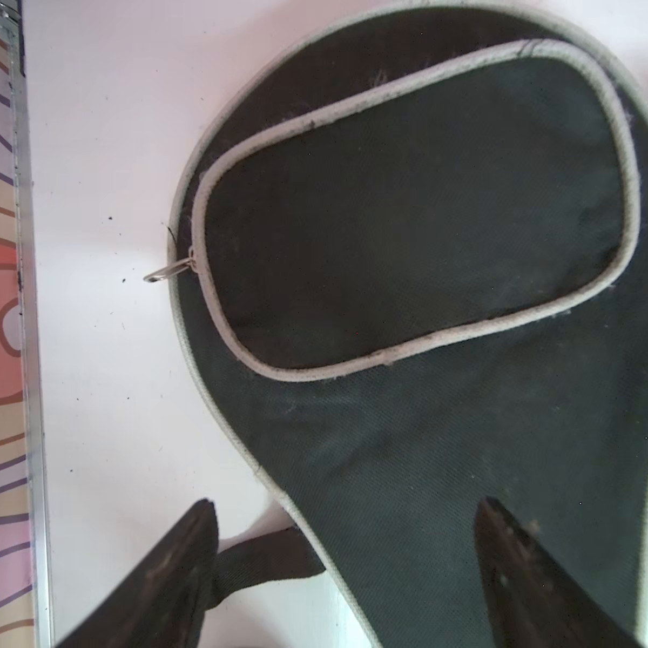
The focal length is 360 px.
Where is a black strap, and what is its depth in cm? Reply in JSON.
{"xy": [274, 557], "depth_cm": 18.3}
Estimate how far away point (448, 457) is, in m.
0.138
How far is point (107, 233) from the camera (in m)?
0.185
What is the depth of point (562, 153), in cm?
11.4
